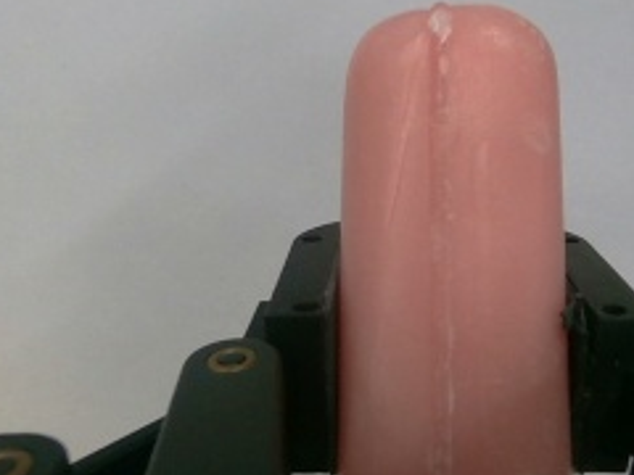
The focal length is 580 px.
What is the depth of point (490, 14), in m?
0.072
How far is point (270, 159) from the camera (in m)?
0.190
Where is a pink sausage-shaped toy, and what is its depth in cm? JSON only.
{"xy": [455, 410], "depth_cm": 7.0}
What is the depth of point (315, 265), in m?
0.092
